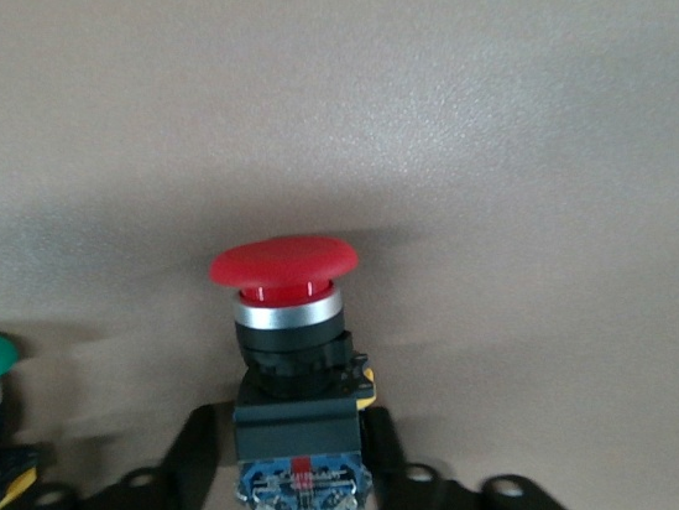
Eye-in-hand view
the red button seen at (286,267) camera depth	12.2 centimeters
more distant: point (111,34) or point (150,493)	point (111,34)
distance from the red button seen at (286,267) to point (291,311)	1.1 centimeters
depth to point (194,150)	14.0 centimeters
